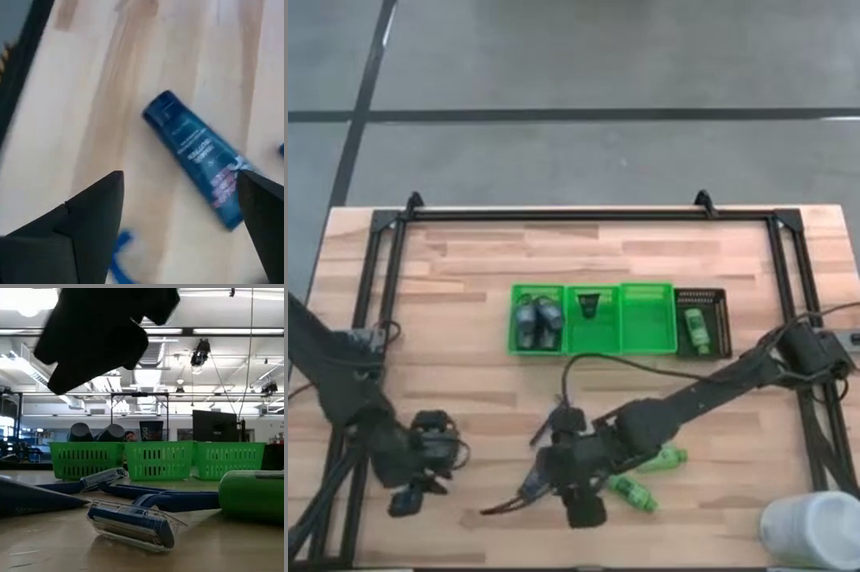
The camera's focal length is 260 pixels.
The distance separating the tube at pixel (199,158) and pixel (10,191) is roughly 5.7 in.
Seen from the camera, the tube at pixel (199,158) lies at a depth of 7.0 in.
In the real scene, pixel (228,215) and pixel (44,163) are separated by 5.6 in, point to point.
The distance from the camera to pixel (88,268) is 2.7 in.
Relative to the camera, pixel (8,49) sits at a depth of 9.2 in.
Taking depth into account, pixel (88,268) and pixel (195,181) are 4.8 in apart.
